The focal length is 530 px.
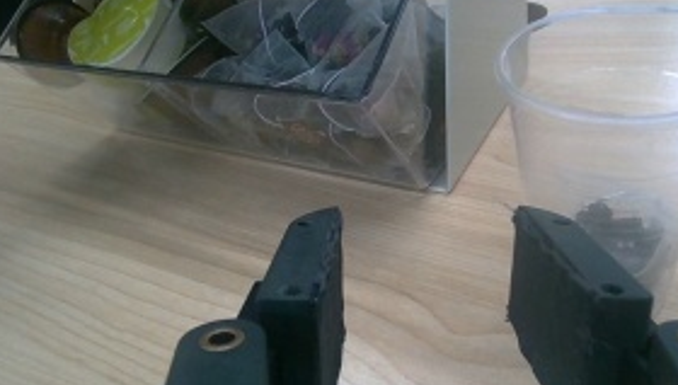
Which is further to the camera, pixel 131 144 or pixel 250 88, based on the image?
pixel 131 144

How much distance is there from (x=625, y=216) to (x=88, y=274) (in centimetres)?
24.5

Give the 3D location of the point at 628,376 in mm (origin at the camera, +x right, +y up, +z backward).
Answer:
(39, -25, -67)

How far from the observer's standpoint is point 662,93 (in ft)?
0.510

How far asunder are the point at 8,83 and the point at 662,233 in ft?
1.873

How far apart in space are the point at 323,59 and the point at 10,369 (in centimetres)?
19.2

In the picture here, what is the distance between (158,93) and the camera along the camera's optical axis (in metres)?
0.282

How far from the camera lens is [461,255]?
0.728ft

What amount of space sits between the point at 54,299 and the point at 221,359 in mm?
233

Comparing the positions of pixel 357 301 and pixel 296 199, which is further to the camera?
pixel 296 199

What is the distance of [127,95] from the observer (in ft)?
1.017

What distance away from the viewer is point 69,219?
316mm

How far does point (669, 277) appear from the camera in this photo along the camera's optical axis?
0.534ft

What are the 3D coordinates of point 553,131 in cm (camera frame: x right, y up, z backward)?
(5.5, 1.5, -13.0)

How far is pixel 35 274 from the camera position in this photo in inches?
11.08

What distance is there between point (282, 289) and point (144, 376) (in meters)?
0.163

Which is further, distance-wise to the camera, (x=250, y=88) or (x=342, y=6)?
(x=342, y=6)

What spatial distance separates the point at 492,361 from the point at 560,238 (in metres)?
0.111

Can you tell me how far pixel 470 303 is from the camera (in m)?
0.201

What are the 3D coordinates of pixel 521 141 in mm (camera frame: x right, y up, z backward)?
(53, 15, -149)

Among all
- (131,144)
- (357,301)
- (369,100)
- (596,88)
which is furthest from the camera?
(131,144)

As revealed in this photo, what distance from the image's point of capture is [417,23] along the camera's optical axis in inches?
8.71

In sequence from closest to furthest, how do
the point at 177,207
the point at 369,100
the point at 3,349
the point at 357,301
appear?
the point at 369,100 → the point at 357,301 → the point at 3,349 → the point at 177,207
